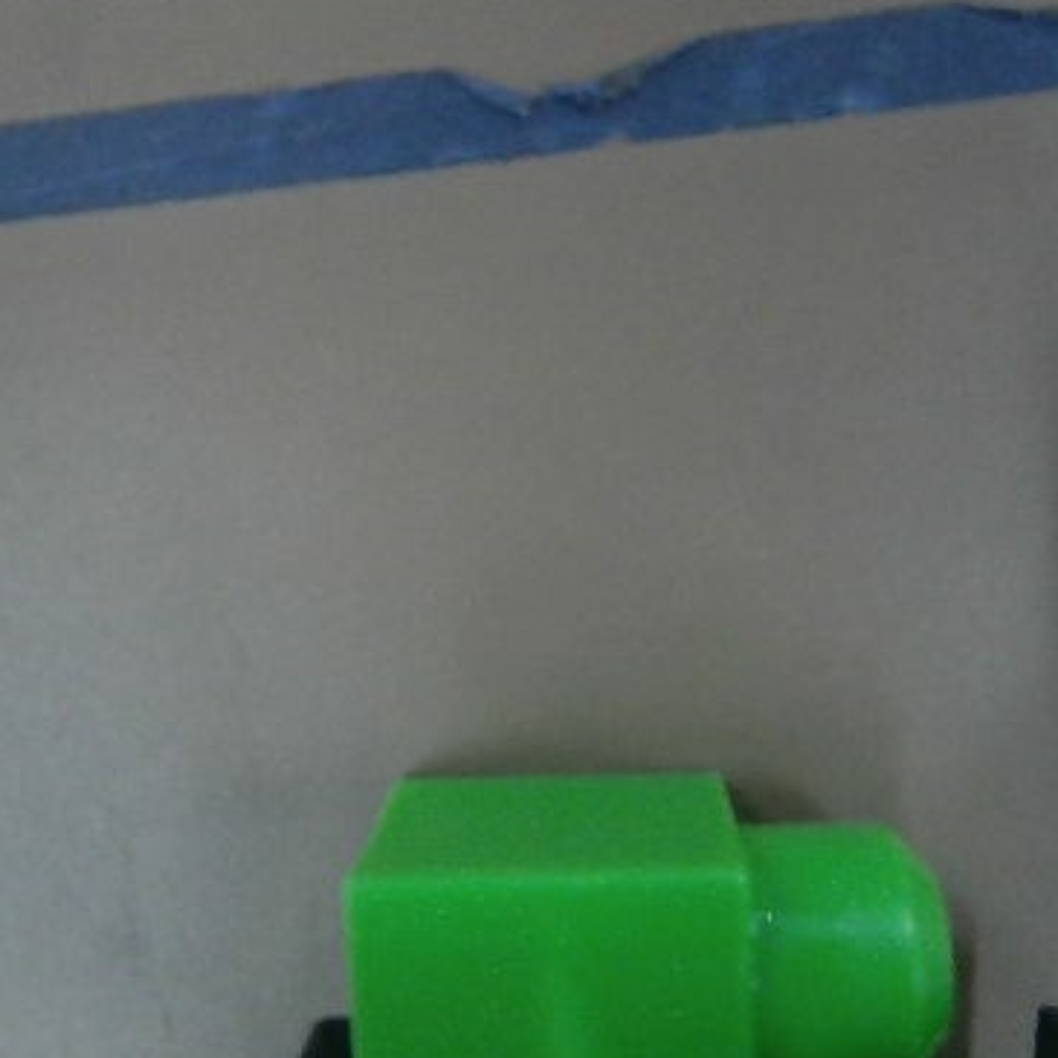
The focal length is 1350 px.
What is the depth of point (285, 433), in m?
0.15
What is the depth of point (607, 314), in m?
0.15
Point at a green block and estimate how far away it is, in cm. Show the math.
Pixel: (595, 966)
Endpoints: (355, 1026), (946, 1026)
Span in pixels = 946 - 355 = 591 px
Actual span ≈ 5.9 cm
Depth = focal length × actual span / span in pixels = 1350 × 5.9 / 591 = 13.5 cm
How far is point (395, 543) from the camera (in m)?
0.15
